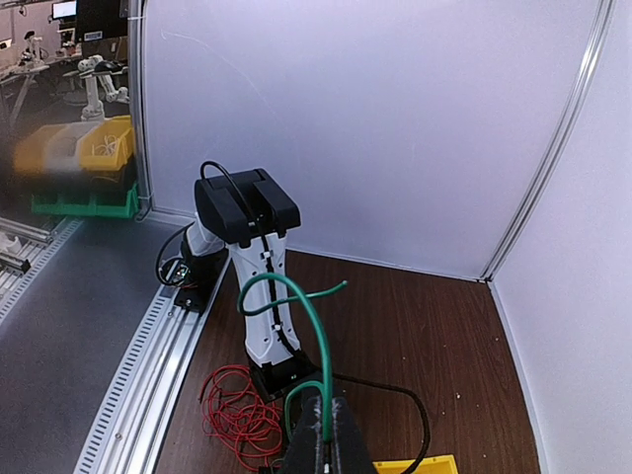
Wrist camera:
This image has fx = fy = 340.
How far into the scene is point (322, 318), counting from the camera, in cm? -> Maybe 69.9 centimetres.
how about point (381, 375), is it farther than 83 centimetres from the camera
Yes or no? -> no
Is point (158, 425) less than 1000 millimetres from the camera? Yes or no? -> yes
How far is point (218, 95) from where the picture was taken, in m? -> Depth: 0.679 metres.
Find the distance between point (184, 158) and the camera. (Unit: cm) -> Somewhere near 78.0 centimetres.
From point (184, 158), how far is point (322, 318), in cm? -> 51.2 centimetres or so.
